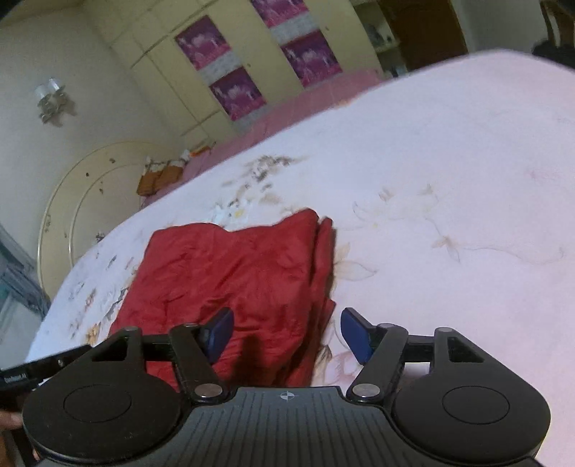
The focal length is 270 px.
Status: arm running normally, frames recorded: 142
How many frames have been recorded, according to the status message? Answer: 142 frames
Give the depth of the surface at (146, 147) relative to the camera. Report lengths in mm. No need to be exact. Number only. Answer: 1961
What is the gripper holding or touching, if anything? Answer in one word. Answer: Cloth
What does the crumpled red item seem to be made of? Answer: It seems to be made of soft fabric.
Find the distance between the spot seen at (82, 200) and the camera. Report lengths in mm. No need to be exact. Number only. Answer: 1337
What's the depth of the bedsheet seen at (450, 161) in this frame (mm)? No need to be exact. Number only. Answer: 260
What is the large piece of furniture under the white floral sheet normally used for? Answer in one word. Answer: Sleeping
